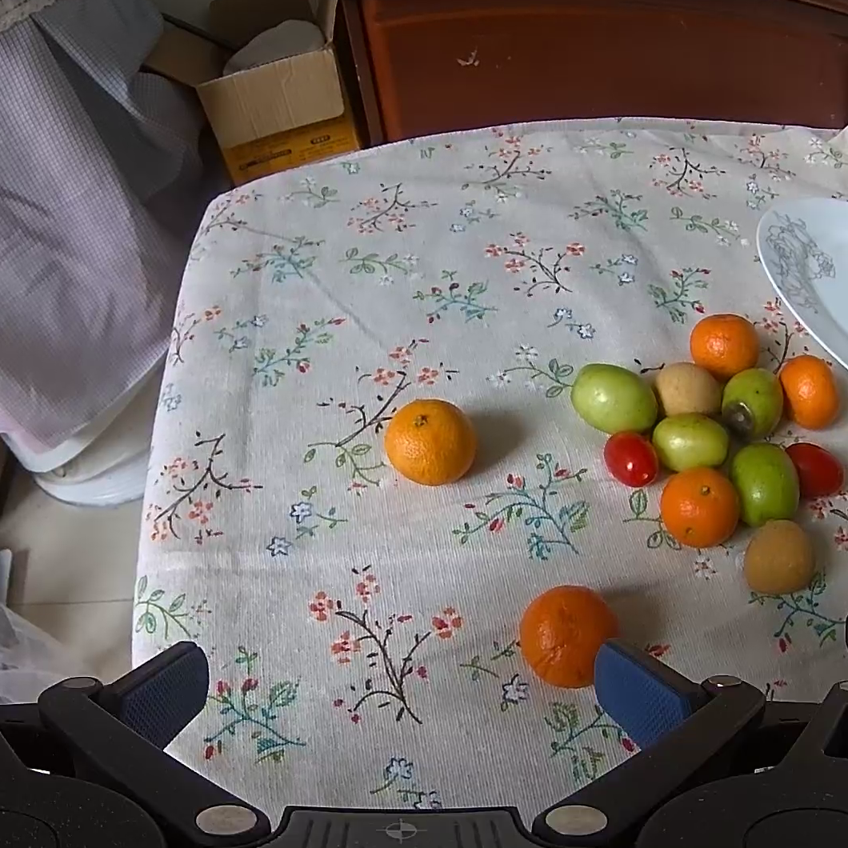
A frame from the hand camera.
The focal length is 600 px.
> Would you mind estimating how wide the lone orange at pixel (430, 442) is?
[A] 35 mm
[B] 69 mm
[A] 35 mm
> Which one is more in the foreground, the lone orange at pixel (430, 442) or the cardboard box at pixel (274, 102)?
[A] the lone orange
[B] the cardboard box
[A] the lone orange
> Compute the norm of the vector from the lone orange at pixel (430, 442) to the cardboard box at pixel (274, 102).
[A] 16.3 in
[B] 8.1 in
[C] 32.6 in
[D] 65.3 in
[A] 16.3 in
